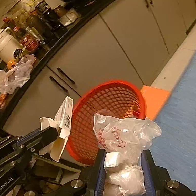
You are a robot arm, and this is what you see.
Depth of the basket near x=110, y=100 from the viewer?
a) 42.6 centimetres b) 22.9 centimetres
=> a) 42.6 centimetres
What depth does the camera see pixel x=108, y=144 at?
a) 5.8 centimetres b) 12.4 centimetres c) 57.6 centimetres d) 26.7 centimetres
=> b) 12.4 centimetres
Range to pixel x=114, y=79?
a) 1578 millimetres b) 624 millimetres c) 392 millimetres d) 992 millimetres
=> d) 992 millimetres
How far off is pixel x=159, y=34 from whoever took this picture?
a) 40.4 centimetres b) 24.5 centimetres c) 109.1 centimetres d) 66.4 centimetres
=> c) 109.1 centimetres
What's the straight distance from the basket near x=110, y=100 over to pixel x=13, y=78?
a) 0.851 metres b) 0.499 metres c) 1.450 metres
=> b) 0.499 metres
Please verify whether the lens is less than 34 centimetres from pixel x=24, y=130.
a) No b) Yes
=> a) No
